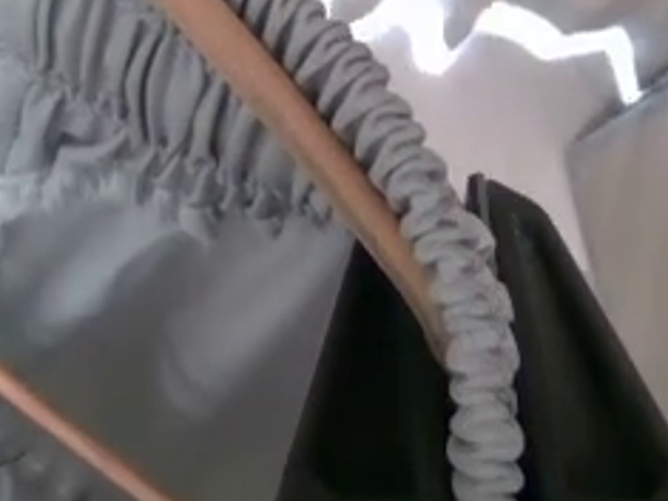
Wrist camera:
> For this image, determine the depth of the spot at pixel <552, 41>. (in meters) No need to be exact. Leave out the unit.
1.43
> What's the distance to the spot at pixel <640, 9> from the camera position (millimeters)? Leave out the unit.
1332
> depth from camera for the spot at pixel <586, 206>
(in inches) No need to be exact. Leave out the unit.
59
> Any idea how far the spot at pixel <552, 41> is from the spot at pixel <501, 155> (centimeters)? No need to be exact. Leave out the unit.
20
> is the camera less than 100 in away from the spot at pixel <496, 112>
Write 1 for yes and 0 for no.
1
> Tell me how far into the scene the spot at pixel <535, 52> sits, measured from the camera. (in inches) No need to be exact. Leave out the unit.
58
